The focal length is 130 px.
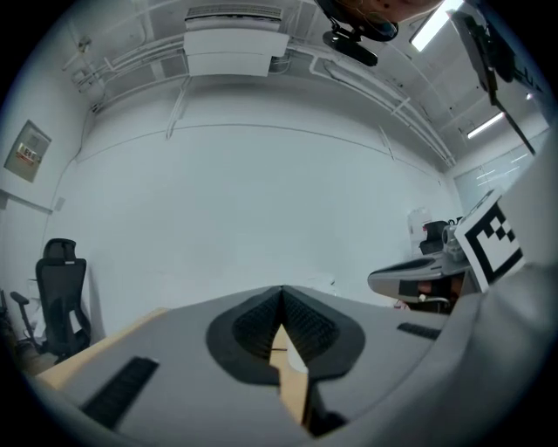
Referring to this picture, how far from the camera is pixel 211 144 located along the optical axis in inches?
31.84

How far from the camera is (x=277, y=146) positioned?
0.922 meters

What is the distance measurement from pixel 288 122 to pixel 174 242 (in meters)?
1.273

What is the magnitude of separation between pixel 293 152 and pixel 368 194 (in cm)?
75.5

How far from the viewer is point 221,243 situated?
0.705 metres

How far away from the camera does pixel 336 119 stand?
1.222m

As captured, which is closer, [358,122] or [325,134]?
[325,134]

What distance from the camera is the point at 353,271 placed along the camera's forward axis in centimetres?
85.2

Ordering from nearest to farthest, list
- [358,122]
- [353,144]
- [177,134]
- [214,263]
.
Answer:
1. [214,263]
2. [177,134]
3. [353,144]
4. [358,122]

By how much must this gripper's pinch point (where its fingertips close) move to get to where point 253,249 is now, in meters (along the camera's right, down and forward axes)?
(-0.159, 0.095, 0.628)

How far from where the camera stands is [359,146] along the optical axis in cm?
117.3

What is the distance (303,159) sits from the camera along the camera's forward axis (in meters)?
0.948

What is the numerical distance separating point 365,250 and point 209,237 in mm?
1102

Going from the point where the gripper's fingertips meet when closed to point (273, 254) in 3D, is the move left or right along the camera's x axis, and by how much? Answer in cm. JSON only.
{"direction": "left", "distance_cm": 4.5}

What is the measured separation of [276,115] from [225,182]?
0.844m

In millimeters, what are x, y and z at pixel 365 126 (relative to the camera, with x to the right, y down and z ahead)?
(1167, -1321, 1354)

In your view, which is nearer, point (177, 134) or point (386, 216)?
point (177, 134)

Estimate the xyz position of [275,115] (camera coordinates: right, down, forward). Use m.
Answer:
(-0.042, -0.996, 1.016)

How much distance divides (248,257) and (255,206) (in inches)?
11.97

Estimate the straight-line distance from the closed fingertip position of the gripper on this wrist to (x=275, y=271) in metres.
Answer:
0.670

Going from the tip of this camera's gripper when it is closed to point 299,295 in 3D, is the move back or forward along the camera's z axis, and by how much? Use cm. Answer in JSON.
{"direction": "back", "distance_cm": 1.8}

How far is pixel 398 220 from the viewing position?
1.091 metres

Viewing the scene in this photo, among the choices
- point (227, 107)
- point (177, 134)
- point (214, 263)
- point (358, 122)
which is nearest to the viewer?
point (214, 263)

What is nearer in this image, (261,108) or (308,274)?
(308,274)

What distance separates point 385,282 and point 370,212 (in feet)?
3.643

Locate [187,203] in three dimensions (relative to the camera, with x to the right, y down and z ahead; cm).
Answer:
(-55.5, -11.9, 69.9)

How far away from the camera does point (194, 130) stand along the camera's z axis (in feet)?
2.630
